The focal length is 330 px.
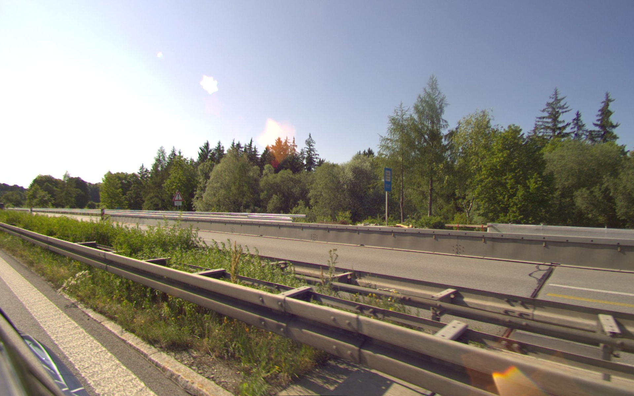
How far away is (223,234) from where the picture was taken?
18.3m

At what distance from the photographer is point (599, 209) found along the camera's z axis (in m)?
24.2

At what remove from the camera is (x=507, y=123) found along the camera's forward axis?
1749 cm

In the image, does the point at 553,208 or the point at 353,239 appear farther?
the point at 553,208

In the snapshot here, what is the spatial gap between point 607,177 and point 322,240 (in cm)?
2613

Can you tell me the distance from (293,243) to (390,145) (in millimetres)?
12006

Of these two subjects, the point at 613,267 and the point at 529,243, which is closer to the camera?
the point at 613,267

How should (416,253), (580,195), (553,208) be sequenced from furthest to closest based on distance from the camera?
1. (580,195)
2. (553,208)
3. (416,253)

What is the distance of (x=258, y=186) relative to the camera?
56655 mm

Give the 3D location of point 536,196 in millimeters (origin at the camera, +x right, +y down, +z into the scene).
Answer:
(10854, -27, 15940)

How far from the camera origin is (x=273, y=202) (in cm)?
4909

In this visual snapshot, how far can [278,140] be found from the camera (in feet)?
262

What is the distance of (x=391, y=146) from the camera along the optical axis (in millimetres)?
21140

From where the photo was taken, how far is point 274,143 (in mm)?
79820

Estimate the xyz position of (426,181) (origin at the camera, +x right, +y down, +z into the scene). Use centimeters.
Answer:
(826, -112, 2389)

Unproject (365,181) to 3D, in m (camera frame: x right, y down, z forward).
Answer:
(7.24, -2.02, 44.49)

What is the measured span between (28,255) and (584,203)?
105 ft

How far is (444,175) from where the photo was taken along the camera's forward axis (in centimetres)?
1932

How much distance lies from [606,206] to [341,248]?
23739mm

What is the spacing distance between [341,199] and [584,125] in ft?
129

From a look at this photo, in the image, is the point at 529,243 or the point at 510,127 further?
the point at 510,127

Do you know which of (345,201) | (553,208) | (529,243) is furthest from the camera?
(345,201)

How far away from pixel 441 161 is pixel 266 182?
33607 mm
